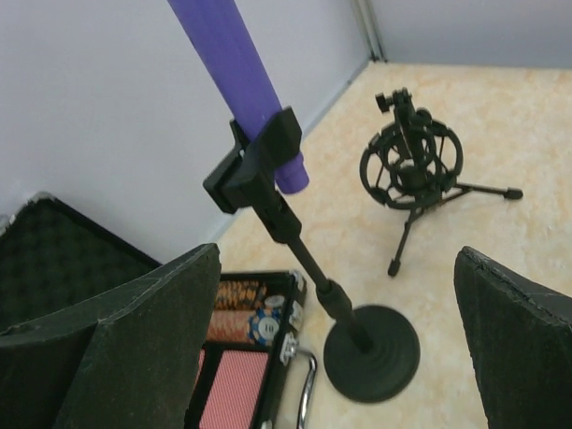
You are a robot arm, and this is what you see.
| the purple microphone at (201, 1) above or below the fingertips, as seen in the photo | above |
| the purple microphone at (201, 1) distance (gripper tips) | 16 centimetres |
